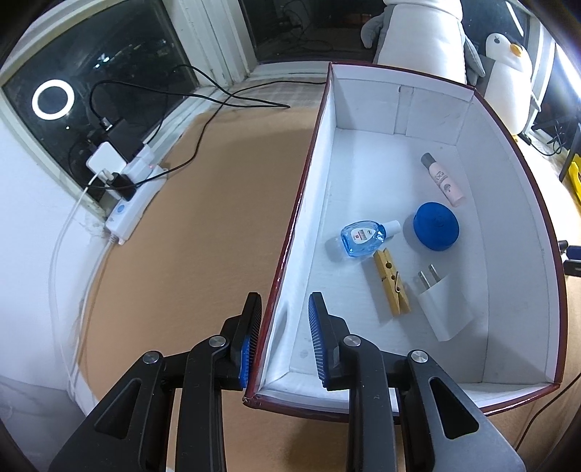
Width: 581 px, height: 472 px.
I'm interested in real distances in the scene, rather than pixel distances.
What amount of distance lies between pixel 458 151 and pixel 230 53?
0.500m

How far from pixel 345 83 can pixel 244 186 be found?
0.182 m

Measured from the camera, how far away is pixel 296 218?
112mm

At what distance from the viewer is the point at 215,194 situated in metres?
0.264

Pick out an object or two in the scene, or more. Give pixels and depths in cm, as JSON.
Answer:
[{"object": "white plug adapter", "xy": [436, 309], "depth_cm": 14.0}, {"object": "wooden clothespin", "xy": [392, 283], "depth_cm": 16.6}, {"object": "small blue bottle", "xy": [363, 235], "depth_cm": 18.4}, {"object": "pink tube", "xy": [443, 180], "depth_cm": 19.6}, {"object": "blue round lid", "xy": [436, 226], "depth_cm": 17.7}]

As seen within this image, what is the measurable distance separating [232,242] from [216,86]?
1.429ft

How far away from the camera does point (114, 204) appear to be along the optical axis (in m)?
0.272

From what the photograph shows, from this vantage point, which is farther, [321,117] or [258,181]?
[258,181]

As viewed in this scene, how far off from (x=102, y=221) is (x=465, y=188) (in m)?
0.508

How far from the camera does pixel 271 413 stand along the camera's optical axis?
146 millimetres

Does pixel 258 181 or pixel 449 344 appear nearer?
pixel 449 344

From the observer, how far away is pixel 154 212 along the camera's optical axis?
27.5 centimetres

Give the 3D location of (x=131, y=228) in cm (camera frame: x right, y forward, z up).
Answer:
(-22.2, 26.5, 1.9)

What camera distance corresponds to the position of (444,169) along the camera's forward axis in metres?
0.221

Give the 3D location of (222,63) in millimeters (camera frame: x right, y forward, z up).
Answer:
(-150, 381, 415)

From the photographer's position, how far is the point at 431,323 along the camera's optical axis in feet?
0.479

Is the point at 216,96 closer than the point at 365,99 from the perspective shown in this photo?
No

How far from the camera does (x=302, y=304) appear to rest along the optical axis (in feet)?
0.594
